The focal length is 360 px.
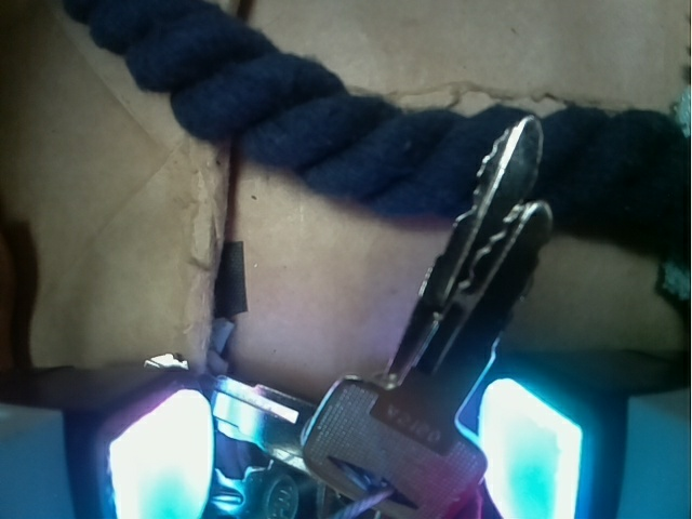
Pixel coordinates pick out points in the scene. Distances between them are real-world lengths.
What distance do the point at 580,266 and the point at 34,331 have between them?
112mm

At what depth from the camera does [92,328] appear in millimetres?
70

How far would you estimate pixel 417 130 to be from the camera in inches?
2.26

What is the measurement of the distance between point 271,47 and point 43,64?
5.1 cm

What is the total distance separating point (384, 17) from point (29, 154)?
7.6 cm

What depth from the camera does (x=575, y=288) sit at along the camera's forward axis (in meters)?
0.063

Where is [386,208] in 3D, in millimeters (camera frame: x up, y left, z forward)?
(10, -10, 62)

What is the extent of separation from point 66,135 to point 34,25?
30 millimetres

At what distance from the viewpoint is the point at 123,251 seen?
0.067 m

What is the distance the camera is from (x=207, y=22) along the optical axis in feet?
0.190

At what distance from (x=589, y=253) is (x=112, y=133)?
0.092 metres

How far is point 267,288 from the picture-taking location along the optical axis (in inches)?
2.64

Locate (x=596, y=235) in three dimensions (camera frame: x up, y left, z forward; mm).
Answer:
(5, -48, 62)

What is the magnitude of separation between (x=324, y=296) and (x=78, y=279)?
1.98 inches

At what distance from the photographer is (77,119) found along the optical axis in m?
0.067

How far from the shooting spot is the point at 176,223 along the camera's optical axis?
0.215ft

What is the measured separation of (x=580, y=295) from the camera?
0.063 m

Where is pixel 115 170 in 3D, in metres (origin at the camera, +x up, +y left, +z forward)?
(0.018, 0.041, 0.066)
